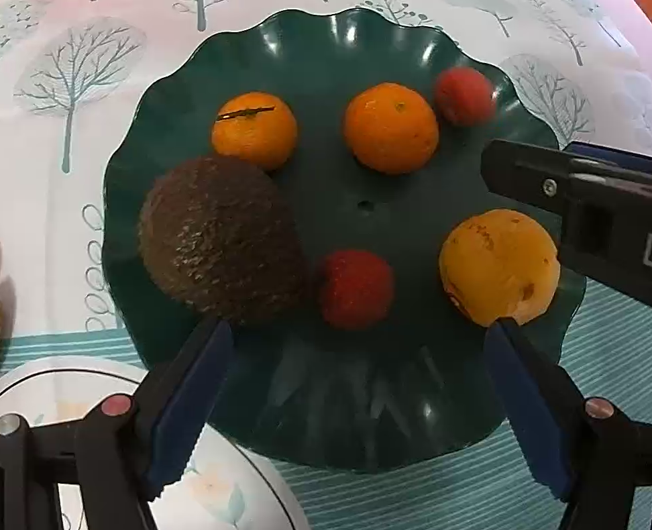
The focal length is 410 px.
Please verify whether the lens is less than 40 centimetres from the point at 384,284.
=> yes
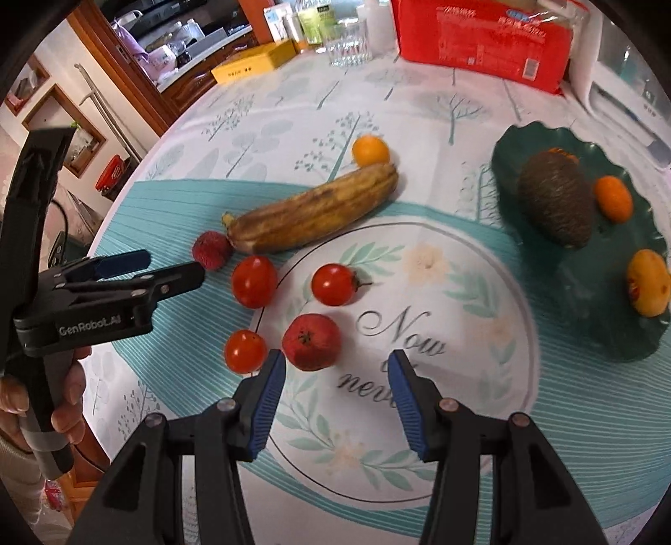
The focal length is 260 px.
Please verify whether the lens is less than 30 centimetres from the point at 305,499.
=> yes
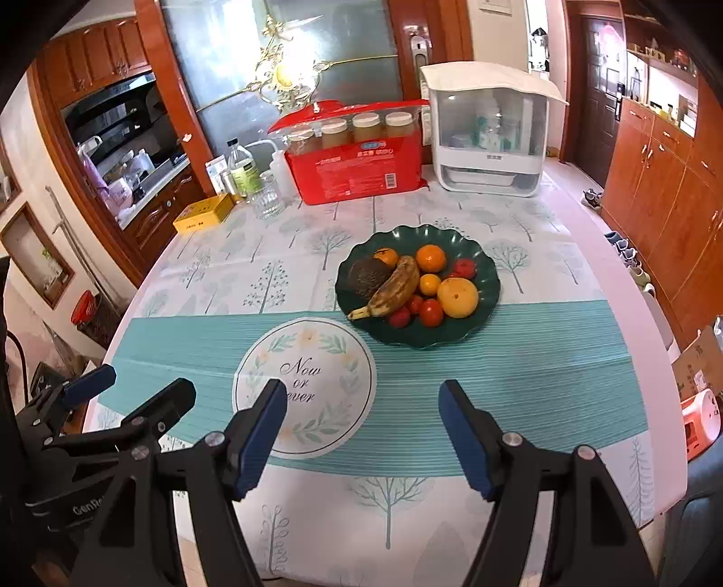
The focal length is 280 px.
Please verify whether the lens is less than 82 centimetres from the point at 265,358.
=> yes
